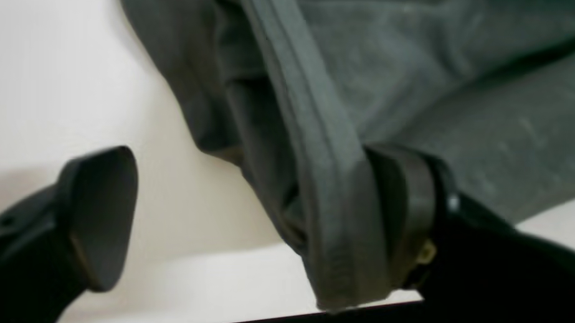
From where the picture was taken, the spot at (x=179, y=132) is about 0.190 m away.
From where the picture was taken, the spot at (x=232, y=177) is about 0.190 m away.
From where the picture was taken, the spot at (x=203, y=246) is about 0.205 m away.
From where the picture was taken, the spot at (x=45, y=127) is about 0.202 m away.
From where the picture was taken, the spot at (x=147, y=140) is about 0.194 m away.
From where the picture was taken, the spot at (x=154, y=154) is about 0.196 m away.
